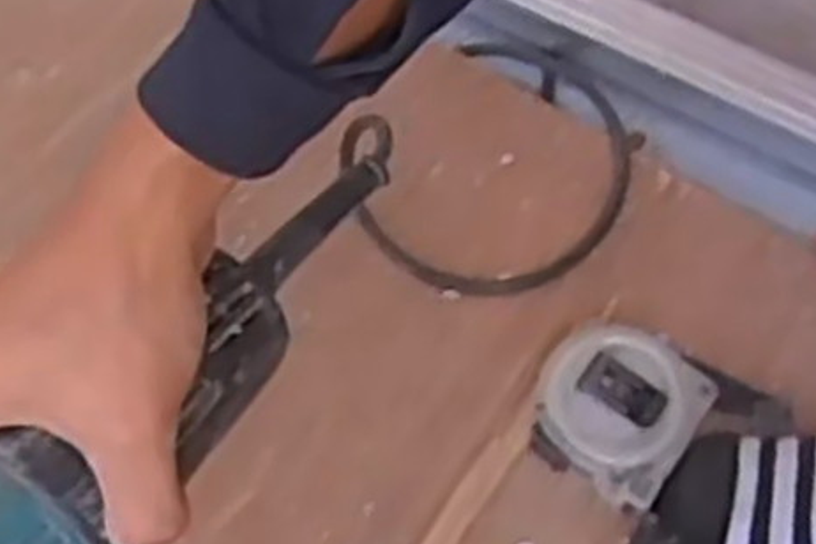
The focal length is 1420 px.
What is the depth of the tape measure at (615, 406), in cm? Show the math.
Edges: (660, 336), (573, 471)
Actual span ≈ 6.4 cm
Apparent span = √((660 - 573)² + (471 - 336)²) = 161 px
Depth = focal length × actual span / apparent span = 1420 × 6.4 / 161 = 56.4 cm
